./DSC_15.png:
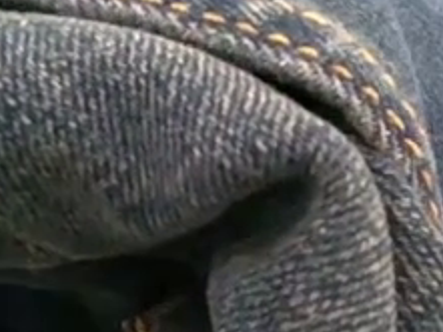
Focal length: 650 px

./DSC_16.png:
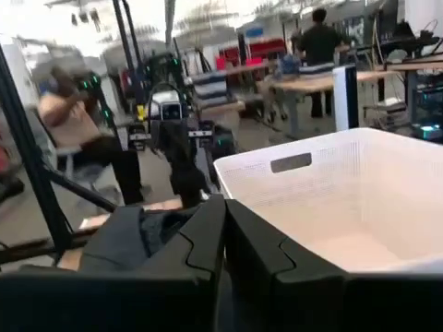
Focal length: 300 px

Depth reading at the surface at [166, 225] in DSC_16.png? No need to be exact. It's 34 cm away.
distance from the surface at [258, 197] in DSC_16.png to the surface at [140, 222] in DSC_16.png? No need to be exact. roughly 27 cm
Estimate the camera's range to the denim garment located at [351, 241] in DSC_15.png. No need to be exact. Around 7 cm.
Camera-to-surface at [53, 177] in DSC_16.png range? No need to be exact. Its depth is about 73 cm.
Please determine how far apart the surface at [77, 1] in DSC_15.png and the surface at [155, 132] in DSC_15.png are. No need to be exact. I'd say 2 cm.
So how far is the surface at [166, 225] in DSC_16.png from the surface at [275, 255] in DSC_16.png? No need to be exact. Roughly 29 cm.
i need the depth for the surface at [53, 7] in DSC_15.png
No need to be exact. About 8 cm from the camera.
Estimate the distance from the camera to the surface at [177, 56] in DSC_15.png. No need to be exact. 7 cm.
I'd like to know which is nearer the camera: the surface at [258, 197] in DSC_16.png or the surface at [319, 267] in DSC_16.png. Going with the surface at [319, 267] in DSC_16.png.
